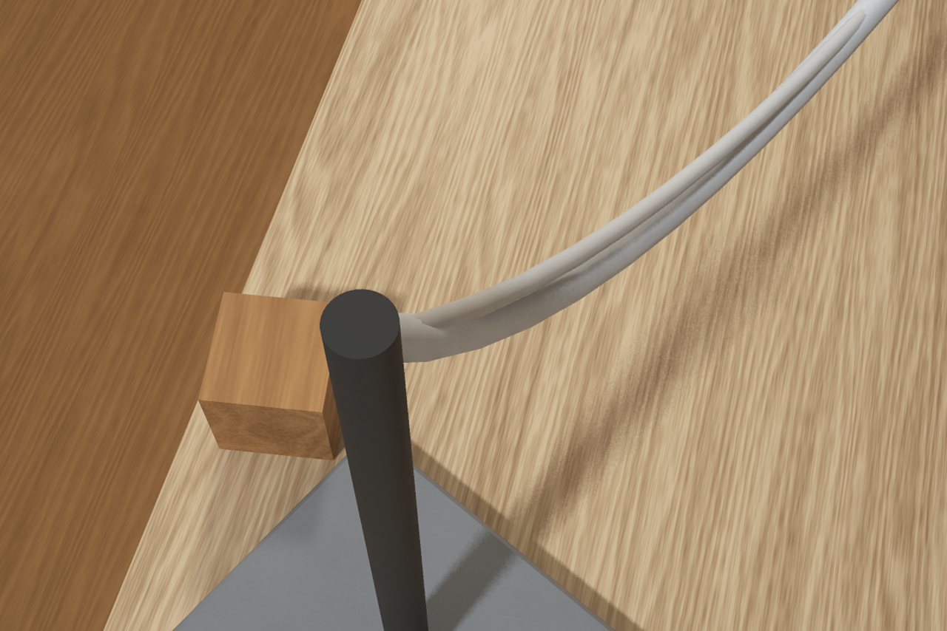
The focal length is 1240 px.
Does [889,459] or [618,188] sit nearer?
[889,459]

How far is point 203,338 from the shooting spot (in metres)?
1.376

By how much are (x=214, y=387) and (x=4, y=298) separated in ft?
3.563

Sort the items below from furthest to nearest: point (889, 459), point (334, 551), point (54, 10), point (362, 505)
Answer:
point (54, 10)
point (889, 459)
point (334, 551)
point (362, 505)

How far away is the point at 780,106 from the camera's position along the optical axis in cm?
33.6

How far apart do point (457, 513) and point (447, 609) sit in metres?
0.033

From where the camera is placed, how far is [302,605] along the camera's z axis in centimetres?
40.0

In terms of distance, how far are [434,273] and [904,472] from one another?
187 mm

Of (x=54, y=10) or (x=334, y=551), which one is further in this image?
(x=54, y=10)

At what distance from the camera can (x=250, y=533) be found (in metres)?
0.427

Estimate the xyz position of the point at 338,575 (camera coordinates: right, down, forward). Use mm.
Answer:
(-44, 85, 405)

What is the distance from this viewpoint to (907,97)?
20.56 inches

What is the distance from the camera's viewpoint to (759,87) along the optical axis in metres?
0.524

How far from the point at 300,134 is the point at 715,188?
4.051 ft

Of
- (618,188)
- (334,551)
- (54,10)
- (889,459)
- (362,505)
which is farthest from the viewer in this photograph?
(54,10)

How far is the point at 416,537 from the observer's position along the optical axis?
0.290 meters

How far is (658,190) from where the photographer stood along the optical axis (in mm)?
302

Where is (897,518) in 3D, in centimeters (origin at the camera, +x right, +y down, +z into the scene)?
(14.8, 7.1, 43.2)

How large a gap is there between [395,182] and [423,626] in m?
0.204

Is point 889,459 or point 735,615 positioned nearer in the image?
point 735,615

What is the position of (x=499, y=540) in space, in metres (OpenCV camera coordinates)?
(0.008, 0.075, 0.411)

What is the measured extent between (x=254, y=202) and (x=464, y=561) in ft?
3.637

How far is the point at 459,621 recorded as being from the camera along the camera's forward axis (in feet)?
1.306
